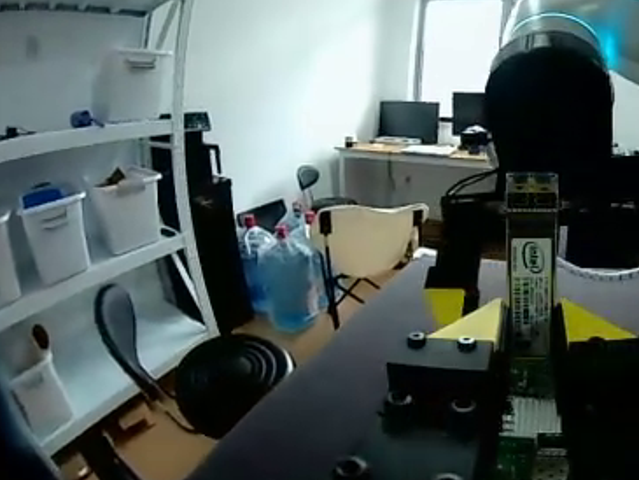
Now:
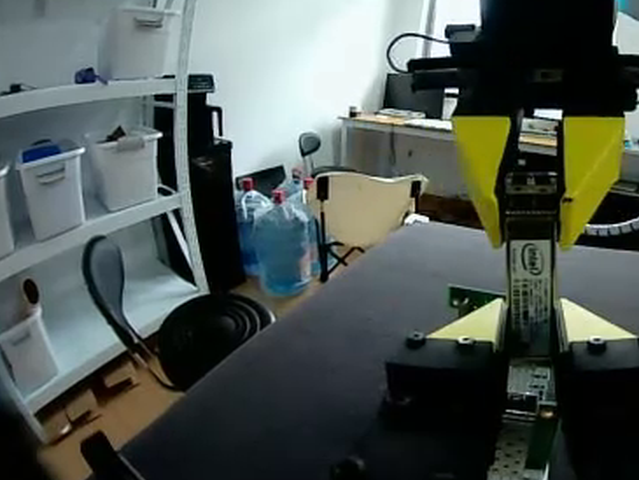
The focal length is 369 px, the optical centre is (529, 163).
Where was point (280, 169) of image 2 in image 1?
[281, 203]
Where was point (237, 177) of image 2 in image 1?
[238, 214]
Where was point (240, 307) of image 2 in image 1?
[255, 348]
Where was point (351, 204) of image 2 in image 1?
[354, 236]
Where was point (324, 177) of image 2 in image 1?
[326, 212]
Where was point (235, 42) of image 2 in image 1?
[228, 79]
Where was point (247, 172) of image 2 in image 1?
[248, 208]
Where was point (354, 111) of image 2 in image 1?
[350, 141]
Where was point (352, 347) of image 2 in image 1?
[378, 388]
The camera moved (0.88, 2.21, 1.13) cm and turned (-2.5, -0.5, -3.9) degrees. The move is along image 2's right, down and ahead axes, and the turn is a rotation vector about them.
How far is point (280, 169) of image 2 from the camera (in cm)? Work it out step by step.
Same point in image 1: (281, 203)
Lens distortion: too large to triangulate
Depth ≈ 202.2 cm
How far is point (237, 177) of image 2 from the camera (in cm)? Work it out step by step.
Same point in image 1: (238, 214)
Lens distortion: too large to triangulate
Depth ≈ 165.6 cm
